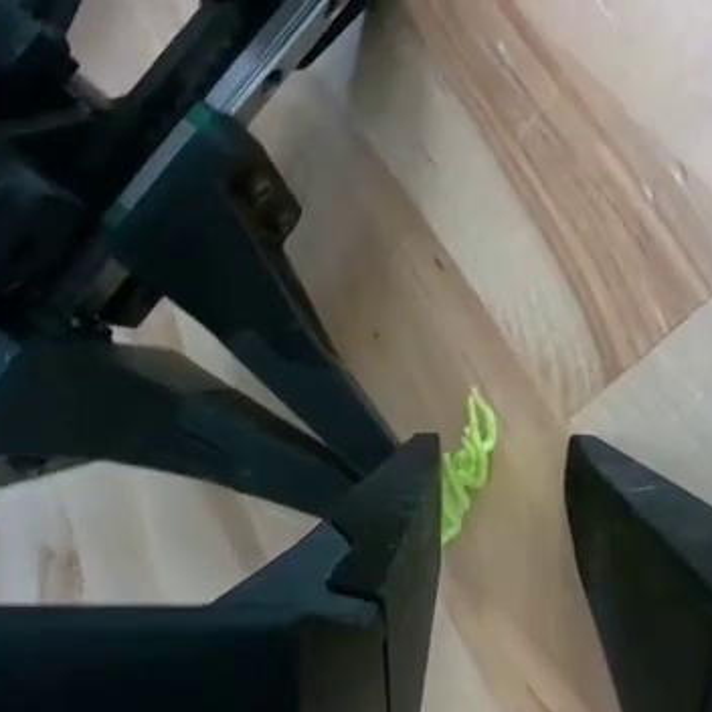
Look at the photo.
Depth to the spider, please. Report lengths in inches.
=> Roughly 5.0 in from the viewpoint.
